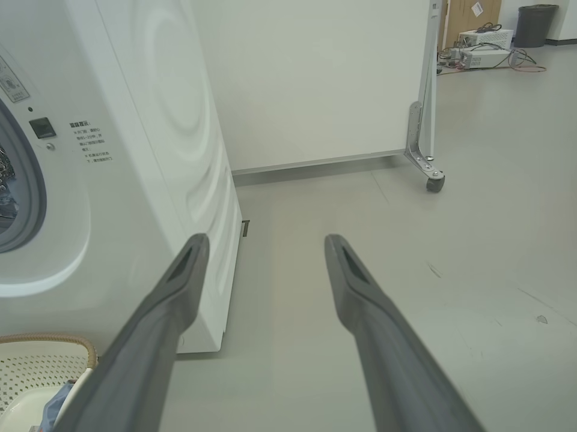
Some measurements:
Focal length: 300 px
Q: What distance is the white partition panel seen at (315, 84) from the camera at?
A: Around 100.9cm.
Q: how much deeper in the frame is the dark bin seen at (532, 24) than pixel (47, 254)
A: Around 259.7cm.
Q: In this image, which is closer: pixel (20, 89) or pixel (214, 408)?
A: Pixel (20, 89).
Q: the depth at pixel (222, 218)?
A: Around 71.7cm.
